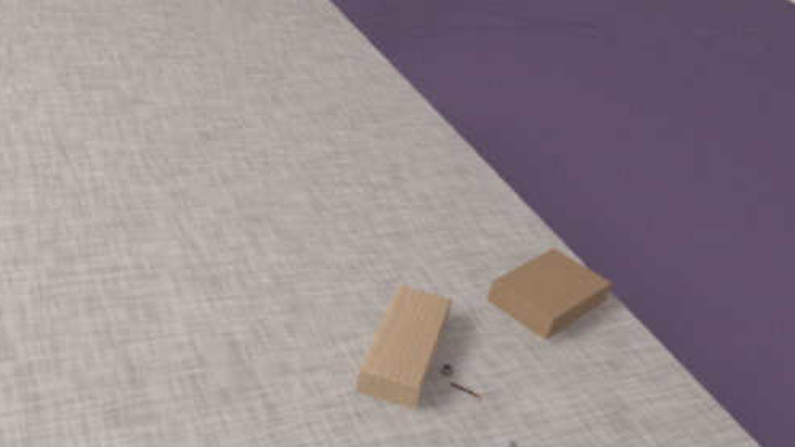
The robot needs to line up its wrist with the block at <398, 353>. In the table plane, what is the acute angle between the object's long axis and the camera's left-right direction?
75°.
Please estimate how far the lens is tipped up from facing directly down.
58°.
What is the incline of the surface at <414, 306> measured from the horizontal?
0°.
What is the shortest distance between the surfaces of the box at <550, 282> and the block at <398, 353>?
5.4 cm.
